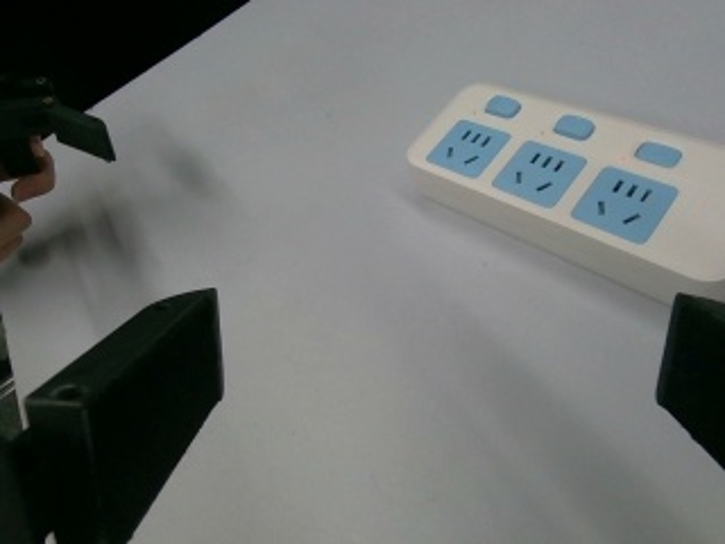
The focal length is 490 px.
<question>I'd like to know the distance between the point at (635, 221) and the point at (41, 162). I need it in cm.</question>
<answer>about 35.6 cm</answer>
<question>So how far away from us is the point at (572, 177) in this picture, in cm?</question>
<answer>about 22.5 cm</answer>
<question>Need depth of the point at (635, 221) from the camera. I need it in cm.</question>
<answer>about 20.3 cm</answer>
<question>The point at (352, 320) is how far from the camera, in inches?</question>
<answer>about 10.3 in</answer>
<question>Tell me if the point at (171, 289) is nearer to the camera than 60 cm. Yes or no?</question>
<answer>yes</answer>
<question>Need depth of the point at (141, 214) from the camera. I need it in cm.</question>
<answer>about 37.5 cm</answer>
